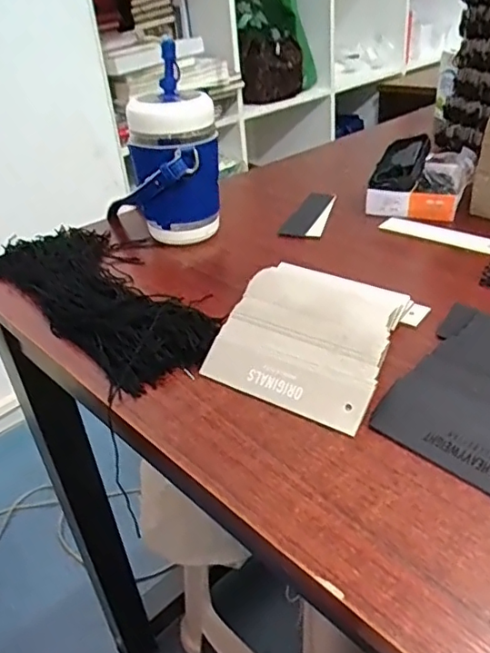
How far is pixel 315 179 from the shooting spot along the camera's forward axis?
94.7 centimetres

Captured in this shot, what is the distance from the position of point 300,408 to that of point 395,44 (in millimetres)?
2512

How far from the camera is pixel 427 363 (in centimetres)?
39.2

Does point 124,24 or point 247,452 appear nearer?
point 247,452

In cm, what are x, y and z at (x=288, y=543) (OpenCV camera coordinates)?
(2.3, 11.2, 29.2)

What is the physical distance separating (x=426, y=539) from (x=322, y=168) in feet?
2.54

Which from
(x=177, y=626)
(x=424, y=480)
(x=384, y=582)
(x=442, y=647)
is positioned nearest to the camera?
(x=442, y=647)

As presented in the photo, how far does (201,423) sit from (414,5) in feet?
8.50

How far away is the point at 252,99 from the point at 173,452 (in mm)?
1722

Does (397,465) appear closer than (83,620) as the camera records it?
Yes

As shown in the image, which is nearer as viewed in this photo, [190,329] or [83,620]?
[190,329]

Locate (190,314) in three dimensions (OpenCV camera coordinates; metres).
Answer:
(-0.043, -0.009, 0.449)

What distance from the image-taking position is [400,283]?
53.9 cm

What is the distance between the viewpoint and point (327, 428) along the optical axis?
36.1 cm

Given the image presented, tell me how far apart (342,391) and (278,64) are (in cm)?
180.5

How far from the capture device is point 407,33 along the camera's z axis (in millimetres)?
2444

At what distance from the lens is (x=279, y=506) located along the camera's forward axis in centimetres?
31.3

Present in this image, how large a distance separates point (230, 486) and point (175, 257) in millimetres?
340

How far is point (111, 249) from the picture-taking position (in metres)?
0.62

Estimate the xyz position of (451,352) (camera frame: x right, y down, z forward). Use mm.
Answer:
(143, 18, 393)

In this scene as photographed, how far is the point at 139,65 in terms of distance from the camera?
152.9cm

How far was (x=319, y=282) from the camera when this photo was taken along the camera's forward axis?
0.48 m

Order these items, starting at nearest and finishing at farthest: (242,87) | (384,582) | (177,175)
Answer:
(384,582), (177,175), (242,87)
